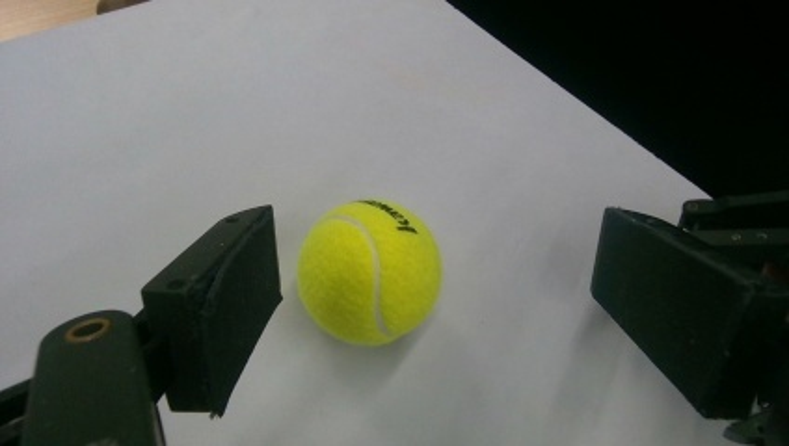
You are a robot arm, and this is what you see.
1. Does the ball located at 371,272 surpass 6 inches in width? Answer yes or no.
No.
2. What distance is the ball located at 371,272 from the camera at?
15.9 centimeters.
